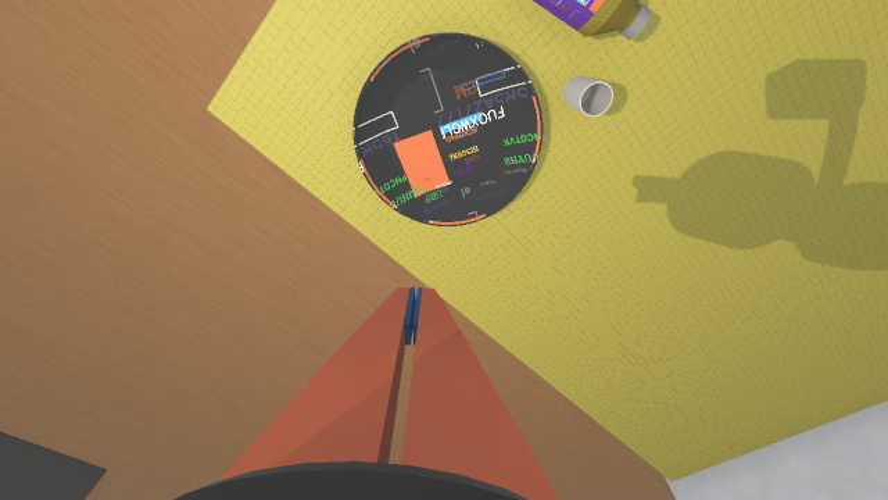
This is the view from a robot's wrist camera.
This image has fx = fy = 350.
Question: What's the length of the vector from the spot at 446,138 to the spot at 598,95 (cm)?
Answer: 19 centimetres

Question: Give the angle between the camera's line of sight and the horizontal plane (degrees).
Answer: 59 degrees

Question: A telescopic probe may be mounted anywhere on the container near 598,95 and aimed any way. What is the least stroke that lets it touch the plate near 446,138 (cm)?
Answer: 3 centimetres

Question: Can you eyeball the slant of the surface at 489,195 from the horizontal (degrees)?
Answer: 31 degrees

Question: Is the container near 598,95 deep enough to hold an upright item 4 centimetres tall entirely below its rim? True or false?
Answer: true

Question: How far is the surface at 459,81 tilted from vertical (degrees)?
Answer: 90 degrees

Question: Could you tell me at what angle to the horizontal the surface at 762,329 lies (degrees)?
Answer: 0 degrees

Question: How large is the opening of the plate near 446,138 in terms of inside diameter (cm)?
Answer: 23 centimetres

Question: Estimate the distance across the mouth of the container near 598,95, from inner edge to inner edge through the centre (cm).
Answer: 3 centimetres

